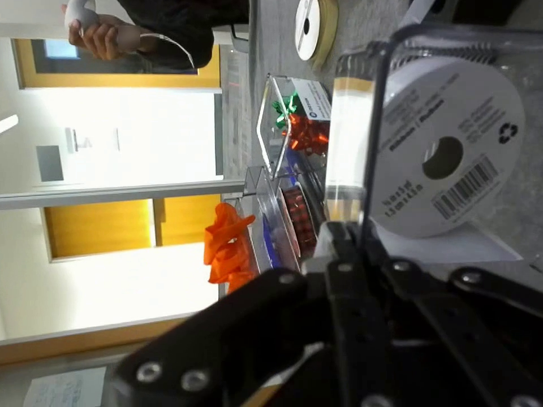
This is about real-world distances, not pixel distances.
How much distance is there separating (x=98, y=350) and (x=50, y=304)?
4.048 feet

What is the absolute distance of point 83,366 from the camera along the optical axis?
258.2cm

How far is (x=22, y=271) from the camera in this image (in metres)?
3.599

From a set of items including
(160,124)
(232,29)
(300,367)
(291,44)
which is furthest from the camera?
(160,124)

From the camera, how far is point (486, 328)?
9.0cm

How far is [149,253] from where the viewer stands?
397.0 centimetres

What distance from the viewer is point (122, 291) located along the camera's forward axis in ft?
12.492

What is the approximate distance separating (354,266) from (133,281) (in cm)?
401.6

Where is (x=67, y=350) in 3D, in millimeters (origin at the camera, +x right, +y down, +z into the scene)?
(-1313, 944, 2682)

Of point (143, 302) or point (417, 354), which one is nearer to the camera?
point (417, 354)

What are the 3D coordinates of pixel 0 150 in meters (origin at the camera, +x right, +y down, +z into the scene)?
(-1.989, -0.393, 3.077)

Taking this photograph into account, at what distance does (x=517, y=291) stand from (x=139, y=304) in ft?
13.210

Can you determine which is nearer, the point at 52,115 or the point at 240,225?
the point at 240,225

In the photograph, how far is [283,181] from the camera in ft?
1.922

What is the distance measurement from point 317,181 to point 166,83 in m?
3.214

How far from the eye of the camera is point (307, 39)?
54.5 cm

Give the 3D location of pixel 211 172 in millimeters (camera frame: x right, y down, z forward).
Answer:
(-543, -283, 3751)

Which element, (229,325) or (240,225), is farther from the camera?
(240,225)

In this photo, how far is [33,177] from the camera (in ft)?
10.368

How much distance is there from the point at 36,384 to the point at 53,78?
211.8 centimetres

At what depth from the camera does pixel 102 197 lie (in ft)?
9.589

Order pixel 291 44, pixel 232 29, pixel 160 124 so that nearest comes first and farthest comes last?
1. pixel 291 44
2. pixel 232 29
3. pixel 160 124

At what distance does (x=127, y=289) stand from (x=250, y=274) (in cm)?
346.3
